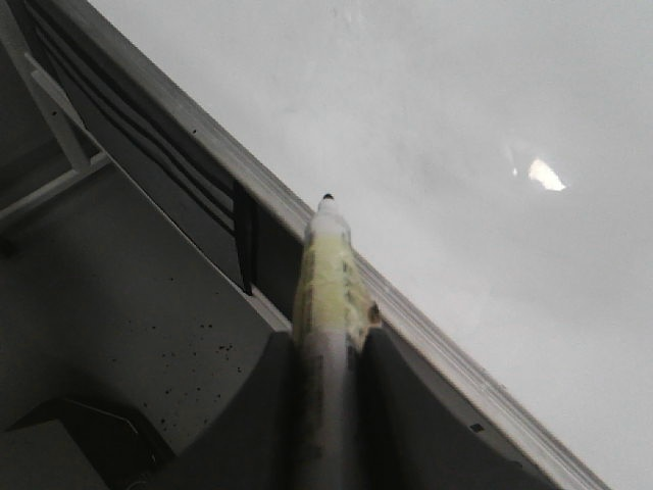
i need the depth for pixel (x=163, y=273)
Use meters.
1.155 m.
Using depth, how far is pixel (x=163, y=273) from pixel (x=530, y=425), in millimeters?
1017 mm.
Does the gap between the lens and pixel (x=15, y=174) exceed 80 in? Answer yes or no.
No.
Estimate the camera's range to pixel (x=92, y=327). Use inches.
42.6 in.
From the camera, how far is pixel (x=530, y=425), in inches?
10.3 in.
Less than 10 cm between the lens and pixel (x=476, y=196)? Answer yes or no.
No.
